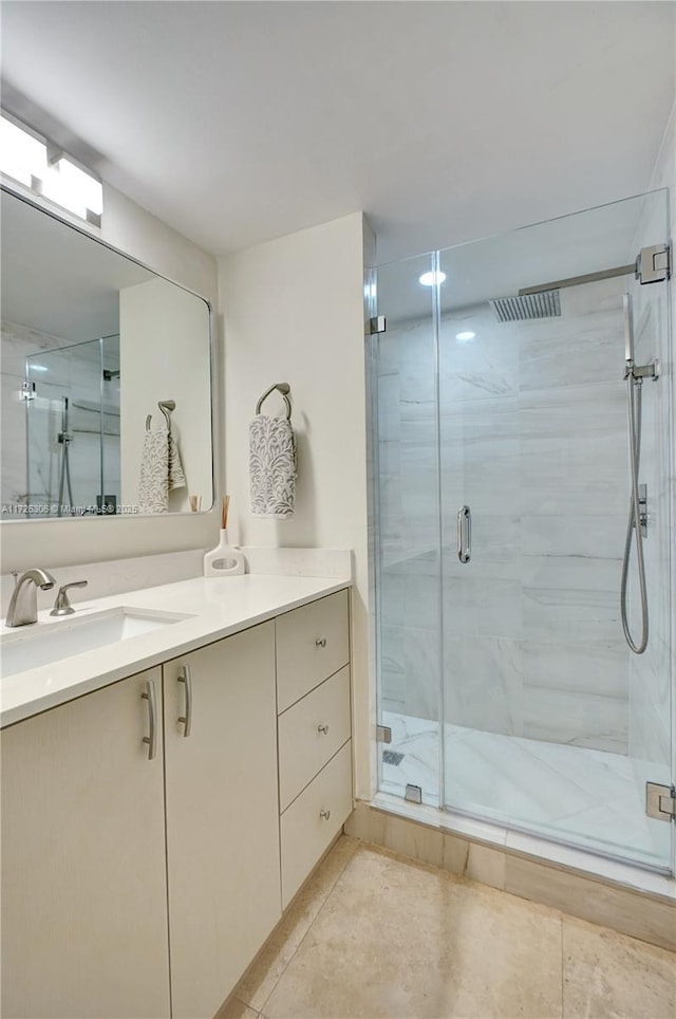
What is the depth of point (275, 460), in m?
1.67
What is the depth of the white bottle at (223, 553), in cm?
177.6
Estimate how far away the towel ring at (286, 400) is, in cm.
173.6
